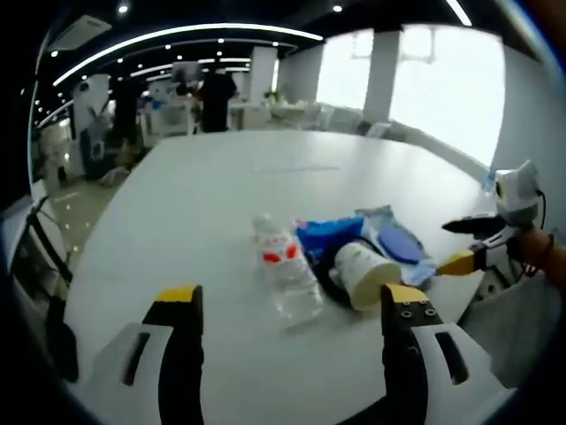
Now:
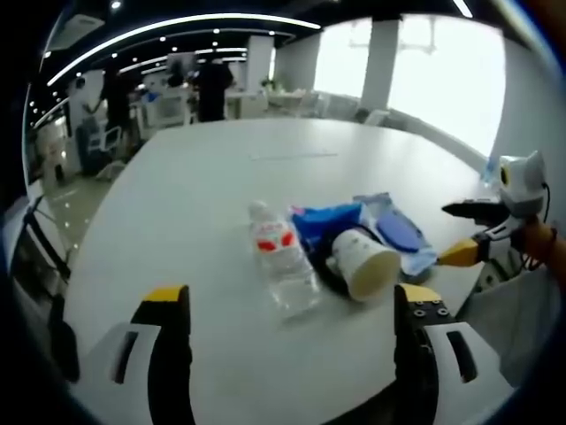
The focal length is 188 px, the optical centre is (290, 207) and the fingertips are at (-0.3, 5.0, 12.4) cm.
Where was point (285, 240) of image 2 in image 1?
[289, 252]
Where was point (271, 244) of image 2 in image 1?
[275, 256]
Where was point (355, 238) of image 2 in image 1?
[357, 251]
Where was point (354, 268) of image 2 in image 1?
[356, 280]
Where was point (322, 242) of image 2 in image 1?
[325, 254]
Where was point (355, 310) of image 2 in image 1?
[357, 319]
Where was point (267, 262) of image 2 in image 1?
[271, 273]
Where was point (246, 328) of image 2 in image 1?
[251, 335]
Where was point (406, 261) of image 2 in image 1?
[406, 272]
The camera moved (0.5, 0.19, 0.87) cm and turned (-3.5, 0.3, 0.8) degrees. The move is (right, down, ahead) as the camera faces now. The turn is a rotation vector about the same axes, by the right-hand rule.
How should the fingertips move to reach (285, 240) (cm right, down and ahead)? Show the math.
Same point in image 1: (289, 252)
Lens distortion: small
Without the rotation = (289, 252) rotated by (3.5, -0.3, -0.8) degrees = (289, 240)
Parallax in x = 289 − 285 = 4 px, too small to triangulate
Depth by eye ≈ 21.9 cm
Right of the camera = (x − centre x) × depth ÷ focal length = (285 − 290) × 21.9 ÷ 188 = -0.6 cm
Down from the camera = (y − centre y) × depth ÷ focal length = (240 − 207) × 21.9 ÷ 188 = 3.8 cm
From the fingertips = (right, down, depth) − fingertips = (-0.6, 3.8, 21.9) − (-0.3, 5.0, 12.4) = (-0.3, -1.2, 9.5) cm
Would closing now pinch that exact spot? no
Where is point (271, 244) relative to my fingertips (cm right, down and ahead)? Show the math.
Same point in image 1: (275, 256)
Lens distortion: small
Without the rotation = (275, 256) rotated by (3.5, -0.3, -0.8) degrees = (275, 244)
Parallax in x = 275 − 271 = 4 px, too small to triangulate
Depth by eye ≈ 21.5 cm
Right of the camera = (x − centre x) × depth ÷ focal length = (271 − 290) × 21.5 ÷ 188 = -2.2 cm
Down from the camera = (y − centre y) × depth ÷ focal length = (244 − 207) × 21.5 ÷ 188 = 4.2 cm
From the fingertips = (right, down, depth) − fingertips = (-2.2, 4.2, 21.5) − (-0.3, 5.0, 12.4) = (-1.9, -0.8, 9.1) cm
Would closing now pinch that exact spot? no
